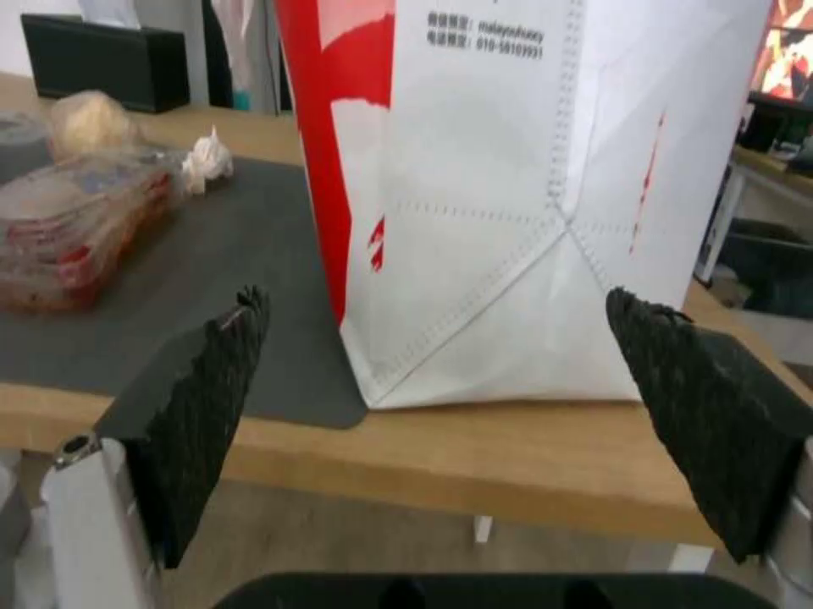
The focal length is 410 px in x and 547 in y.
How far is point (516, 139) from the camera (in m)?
0.21
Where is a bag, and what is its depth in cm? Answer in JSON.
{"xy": [509, 211], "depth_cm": 21.9}
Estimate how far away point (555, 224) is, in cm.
22.2
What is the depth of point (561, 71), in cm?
20.4
